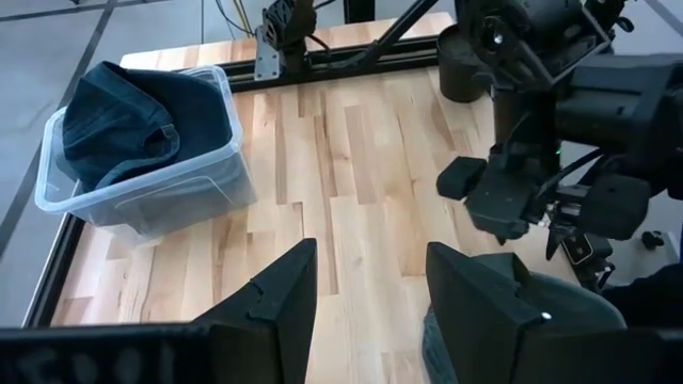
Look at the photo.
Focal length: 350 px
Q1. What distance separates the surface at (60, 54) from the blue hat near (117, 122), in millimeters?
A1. They're about 2698 millimeters apart.

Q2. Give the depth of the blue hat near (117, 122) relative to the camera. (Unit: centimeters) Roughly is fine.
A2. Close to 48 centimeters.

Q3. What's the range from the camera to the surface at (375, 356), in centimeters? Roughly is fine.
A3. It's 43 centimeters away.

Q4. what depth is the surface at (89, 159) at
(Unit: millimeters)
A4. The depth is 485 millimeters.

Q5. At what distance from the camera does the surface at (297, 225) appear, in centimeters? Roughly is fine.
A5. About 54 centimeters.

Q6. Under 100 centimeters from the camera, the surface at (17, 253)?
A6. no

